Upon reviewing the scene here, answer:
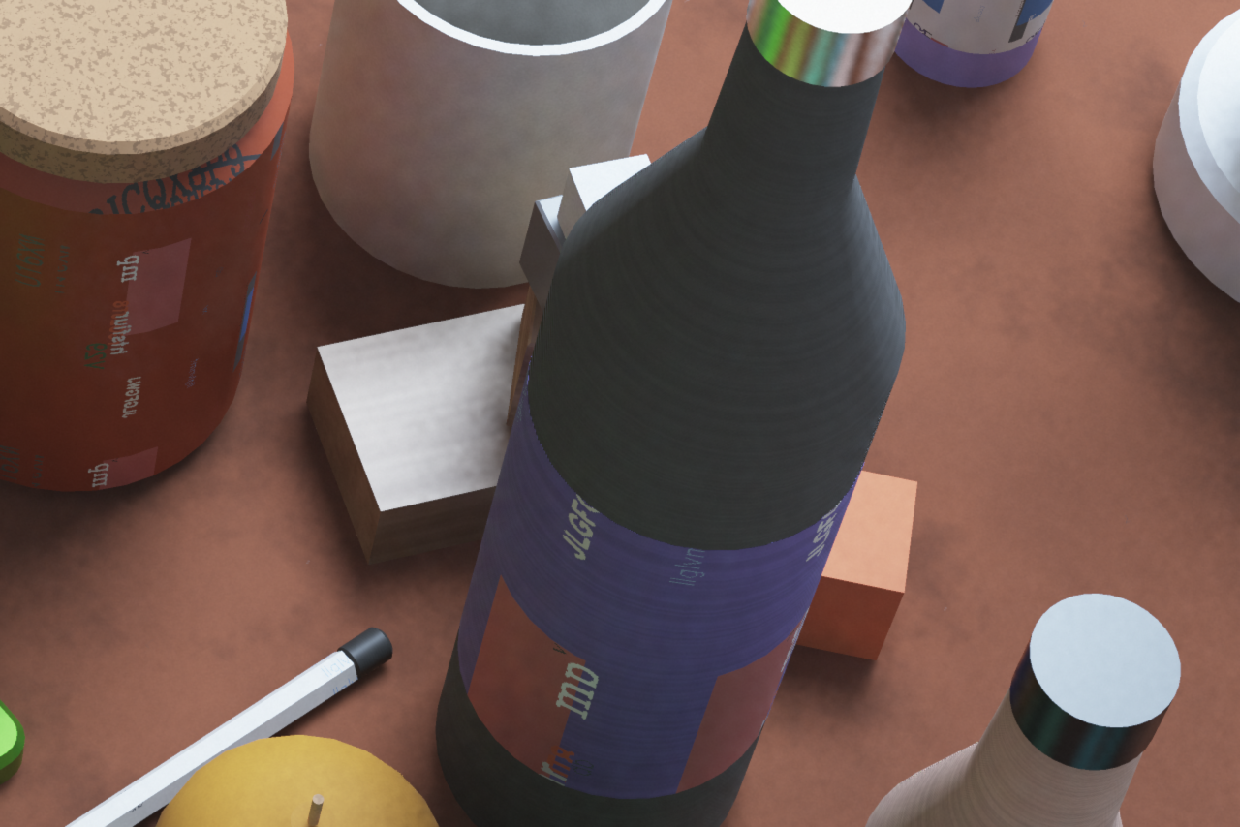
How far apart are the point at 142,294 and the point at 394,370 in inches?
3.81

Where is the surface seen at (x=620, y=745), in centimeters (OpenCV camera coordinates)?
(0.0, 7.6, 111.2)

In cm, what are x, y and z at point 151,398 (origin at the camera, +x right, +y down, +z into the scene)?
(-11.2, -0.4, 116.9)

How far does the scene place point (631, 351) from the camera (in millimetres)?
1008

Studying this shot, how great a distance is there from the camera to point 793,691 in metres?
1.204

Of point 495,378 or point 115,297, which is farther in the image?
point 495,378

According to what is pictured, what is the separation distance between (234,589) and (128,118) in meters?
0.152

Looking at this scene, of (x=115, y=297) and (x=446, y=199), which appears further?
(x=446, y=199)

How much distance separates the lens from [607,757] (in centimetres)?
111.7

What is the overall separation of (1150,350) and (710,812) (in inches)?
7.92

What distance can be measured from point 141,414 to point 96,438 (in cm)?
1.3

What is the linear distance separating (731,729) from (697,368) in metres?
0.145

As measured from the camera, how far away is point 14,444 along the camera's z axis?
46.40 inches

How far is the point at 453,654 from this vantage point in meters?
1.157

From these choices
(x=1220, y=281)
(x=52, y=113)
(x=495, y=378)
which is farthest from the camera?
(x=1220, y=281)

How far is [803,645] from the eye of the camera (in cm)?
121.1

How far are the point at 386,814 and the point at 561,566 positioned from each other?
74 mm

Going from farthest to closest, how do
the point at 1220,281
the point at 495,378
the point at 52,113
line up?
the point at 1220,281, the point at 495,378, the point at 52,113

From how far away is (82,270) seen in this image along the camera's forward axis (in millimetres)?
1116

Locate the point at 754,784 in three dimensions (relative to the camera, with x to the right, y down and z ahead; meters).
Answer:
(0.033, 0.090, 1.187)

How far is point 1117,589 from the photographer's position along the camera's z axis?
123.6 centimetres

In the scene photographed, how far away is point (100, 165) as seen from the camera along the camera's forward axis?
1.088 m

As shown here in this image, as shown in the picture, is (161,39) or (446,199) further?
(446,199)
